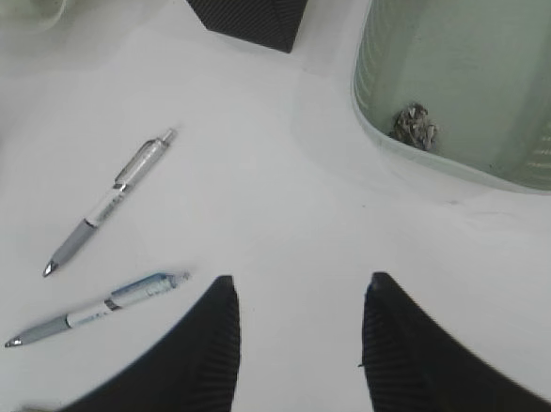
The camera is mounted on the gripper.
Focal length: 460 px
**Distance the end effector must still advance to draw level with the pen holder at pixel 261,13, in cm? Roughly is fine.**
approx. 22 centimetres

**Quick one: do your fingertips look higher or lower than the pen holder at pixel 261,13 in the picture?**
lower

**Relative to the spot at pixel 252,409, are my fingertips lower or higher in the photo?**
higher

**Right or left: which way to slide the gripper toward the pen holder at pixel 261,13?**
left

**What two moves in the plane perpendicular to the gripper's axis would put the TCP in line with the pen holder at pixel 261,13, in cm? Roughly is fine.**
2 centimetres to the left / 5 centimetres up

